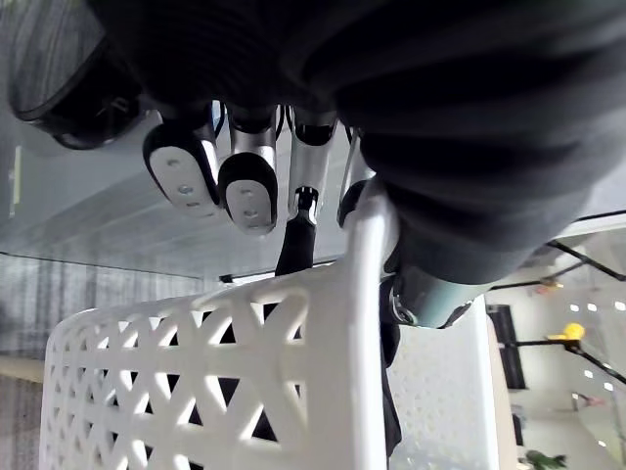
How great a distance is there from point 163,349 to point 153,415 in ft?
0.07

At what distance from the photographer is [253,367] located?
0.252 ft

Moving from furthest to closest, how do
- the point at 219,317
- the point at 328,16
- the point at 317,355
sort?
the point at 219,317, the point at 317,355, the point at 328,16

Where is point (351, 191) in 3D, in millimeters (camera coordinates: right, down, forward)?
(10, -16, 88)

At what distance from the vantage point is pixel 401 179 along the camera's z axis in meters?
0.06

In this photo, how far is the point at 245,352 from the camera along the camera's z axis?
80mm

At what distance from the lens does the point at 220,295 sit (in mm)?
94

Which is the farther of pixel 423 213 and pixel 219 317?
pixel 219 317

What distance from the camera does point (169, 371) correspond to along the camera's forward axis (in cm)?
10.0

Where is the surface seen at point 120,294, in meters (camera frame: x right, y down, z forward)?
(-0.498, 0.123, 0.741)

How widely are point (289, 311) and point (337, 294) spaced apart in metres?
0.02

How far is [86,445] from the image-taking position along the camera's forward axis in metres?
0.13

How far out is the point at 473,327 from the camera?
8.93 inches

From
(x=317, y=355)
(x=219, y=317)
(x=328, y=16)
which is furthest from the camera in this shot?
(x=219, y=317)

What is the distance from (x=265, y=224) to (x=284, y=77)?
63 millimetres

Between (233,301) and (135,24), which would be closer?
(135,24)

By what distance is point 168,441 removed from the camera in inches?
3.67

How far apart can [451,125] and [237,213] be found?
80 mm

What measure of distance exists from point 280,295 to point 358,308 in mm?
25

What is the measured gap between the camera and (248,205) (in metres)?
0.10

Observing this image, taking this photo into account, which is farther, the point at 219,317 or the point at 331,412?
the point at 219,317

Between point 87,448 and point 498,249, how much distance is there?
0.592 feet

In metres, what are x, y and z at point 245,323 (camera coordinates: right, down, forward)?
(-0.021, 0.022, 0.082)
